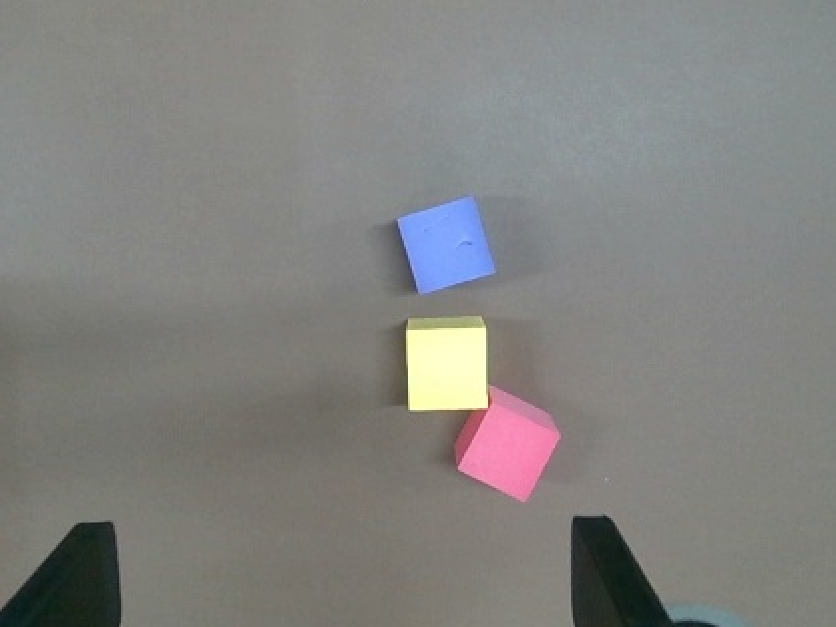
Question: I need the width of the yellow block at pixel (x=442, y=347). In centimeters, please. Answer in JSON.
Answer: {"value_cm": 5.8}

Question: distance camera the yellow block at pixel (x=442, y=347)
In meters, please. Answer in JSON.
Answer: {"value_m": 0.581}

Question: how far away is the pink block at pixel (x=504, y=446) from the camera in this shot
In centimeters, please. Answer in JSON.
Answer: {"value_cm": 58.8}

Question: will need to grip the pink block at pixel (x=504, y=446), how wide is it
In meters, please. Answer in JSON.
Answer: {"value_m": 0.068}

